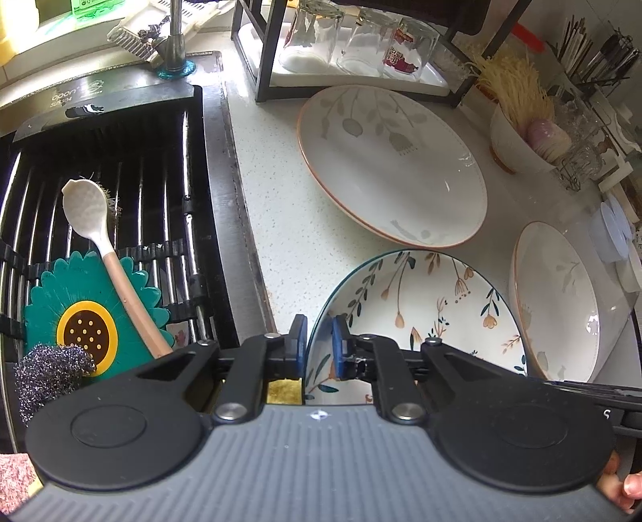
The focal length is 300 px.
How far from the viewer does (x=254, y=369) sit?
0.079m

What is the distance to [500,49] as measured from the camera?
281 millimetres

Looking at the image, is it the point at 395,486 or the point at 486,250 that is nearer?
the point at 395,486

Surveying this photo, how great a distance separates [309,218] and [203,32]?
328mm

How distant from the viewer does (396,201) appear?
0.260 metres

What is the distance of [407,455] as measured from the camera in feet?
0.150

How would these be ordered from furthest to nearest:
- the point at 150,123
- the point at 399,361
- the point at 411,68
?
the point at 411,68 → the point at 150,123 → the point at 399,361

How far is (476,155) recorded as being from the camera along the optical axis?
0.340 metres

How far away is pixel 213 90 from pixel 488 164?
0.343 meters

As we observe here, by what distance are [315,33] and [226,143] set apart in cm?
18.7

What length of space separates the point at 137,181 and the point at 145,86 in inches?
4.27

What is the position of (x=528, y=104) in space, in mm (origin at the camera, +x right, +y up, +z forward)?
(257, 184, 274)

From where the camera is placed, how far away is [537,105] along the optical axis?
286 mm

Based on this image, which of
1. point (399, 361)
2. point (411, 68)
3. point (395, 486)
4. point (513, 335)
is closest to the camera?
point (395, 486)

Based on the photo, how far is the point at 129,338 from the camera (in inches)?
8.72

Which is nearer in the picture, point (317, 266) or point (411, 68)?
point (317, 266)

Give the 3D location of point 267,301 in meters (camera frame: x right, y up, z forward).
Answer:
(-0.035, -0.032, 0.195)

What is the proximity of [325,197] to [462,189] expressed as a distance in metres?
0.138

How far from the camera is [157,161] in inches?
11.79

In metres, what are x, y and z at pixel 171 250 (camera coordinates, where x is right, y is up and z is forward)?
(-0.145, 0.002, 0.269)

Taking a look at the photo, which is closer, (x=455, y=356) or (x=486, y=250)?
(x=455, y=356)

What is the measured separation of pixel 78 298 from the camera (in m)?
0.218

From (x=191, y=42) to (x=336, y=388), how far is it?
418 mm
